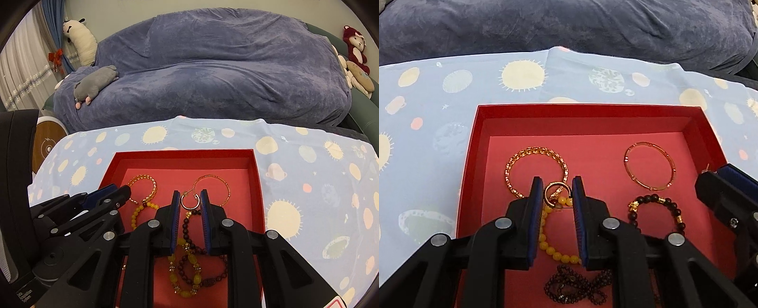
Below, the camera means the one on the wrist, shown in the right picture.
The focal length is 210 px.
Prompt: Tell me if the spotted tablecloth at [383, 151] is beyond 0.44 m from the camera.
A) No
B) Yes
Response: A) No

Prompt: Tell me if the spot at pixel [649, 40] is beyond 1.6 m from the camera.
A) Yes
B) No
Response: B) No

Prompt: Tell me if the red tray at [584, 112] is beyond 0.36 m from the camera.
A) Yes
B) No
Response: B) No

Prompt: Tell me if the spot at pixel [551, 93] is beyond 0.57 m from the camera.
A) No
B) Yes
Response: A) No

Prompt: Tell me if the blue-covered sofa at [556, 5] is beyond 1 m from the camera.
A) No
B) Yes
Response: A) No

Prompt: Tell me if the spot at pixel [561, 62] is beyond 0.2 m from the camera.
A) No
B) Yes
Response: B) Yes

